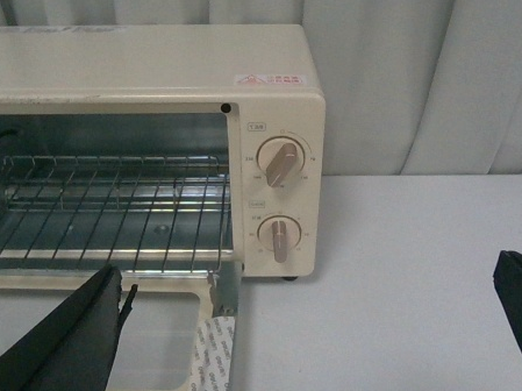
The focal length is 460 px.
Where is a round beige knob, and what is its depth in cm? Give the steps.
Location: (279, 155)
Edges: (263, 171), (298, 144)
Apparent span = √((298 - 263)² + (171 - 144)²) = 44 px
Actual span ≈ 3.5 cm
Distance = focal length · actual span / apparent span = 460 · 3.5 / 44 = 36.6 cm
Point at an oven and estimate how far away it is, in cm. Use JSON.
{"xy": [51, 153], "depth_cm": 53.7}
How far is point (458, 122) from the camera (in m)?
0.556
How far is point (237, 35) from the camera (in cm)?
46.2
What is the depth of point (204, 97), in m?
0.331
